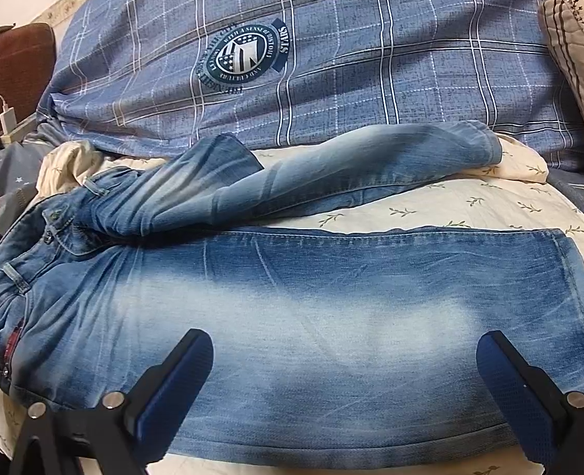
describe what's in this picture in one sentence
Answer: A pair of faded blue jeans lies spread out on cream leaf-print fabric, with blue plaid cloth behind it and two dark gripper fingers in the foreground.
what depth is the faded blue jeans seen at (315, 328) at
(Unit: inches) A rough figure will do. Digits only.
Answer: 8
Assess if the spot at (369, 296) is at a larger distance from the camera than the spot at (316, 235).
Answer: no
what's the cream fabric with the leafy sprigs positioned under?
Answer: The cream leafy fabric is under the pair of jeans.
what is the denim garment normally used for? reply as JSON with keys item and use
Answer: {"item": "jeans", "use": "worn as clothing on the legs and lower body"}
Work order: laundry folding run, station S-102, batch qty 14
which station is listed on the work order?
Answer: Station S-102
